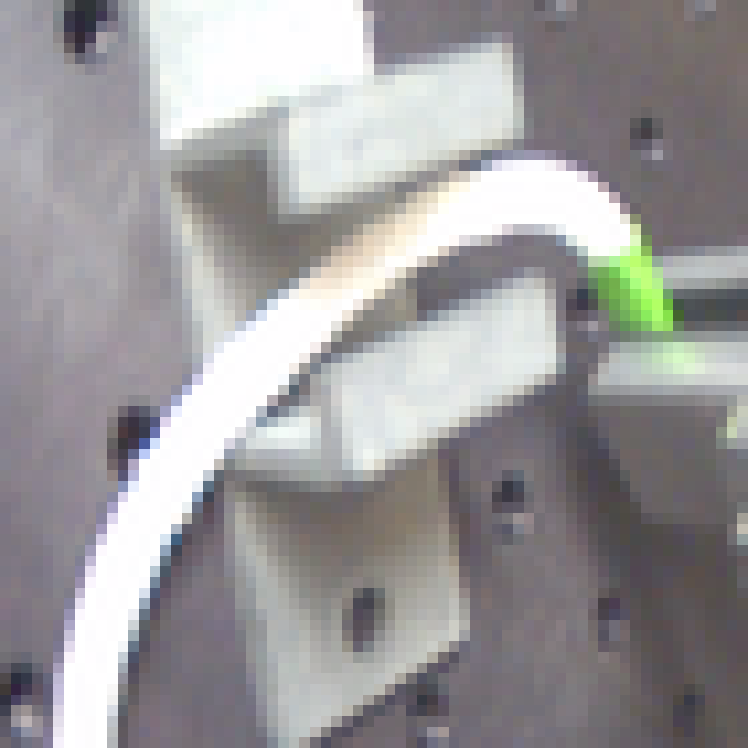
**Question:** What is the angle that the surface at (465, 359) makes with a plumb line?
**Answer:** 74°

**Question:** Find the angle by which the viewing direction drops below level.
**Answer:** 55°

